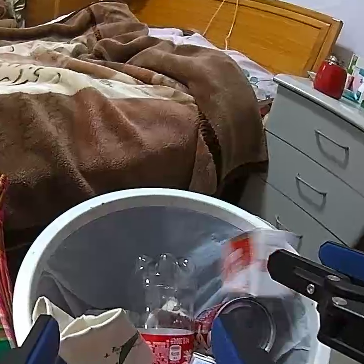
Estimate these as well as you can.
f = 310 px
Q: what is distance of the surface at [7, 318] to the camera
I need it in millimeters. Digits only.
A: 163
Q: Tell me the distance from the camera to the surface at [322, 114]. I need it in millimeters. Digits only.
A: 691
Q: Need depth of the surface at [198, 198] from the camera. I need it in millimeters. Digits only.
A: 300
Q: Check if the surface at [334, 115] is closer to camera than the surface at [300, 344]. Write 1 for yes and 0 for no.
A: 0
